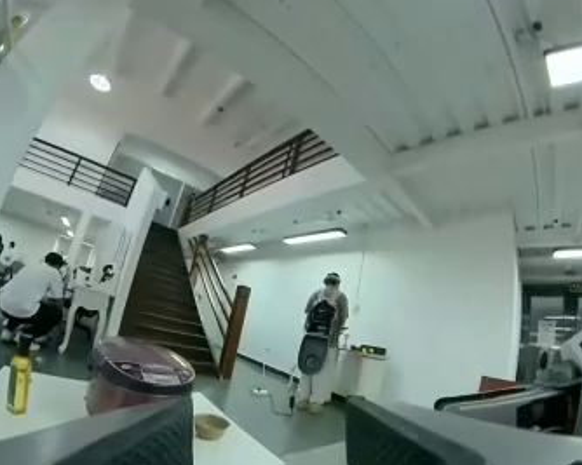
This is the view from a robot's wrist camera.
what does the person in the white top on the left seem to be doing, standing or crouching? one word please crouching
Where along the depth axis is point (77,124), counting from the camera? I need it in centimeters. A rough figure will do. 555cm
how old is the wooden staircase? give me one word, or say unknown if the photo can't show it unknown
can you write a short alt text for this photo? a tilted view of a white-walled room with a dark staircase, a few people and a table with a rice cooker in front.
